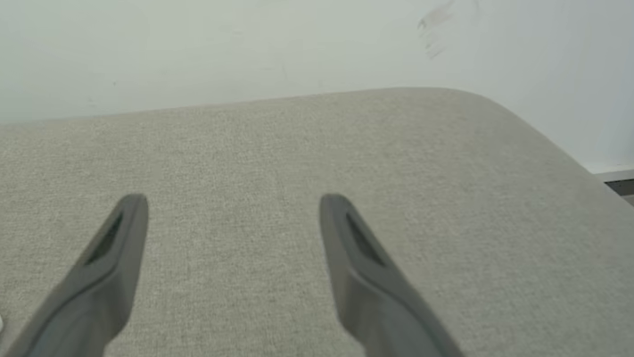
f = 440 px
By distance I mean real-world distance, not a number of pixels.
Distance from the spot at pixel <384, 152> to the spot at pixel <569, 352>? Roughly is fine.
Around 18 centimeters

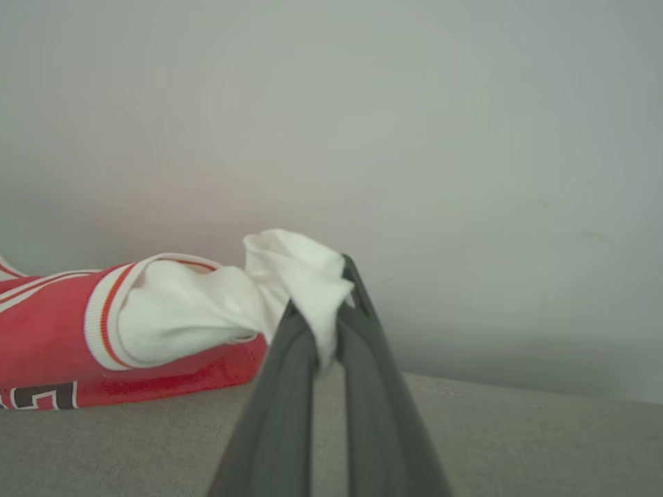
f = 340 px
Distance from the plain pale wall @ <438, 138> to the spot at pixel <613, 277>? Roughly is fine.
Around 22 centimeters

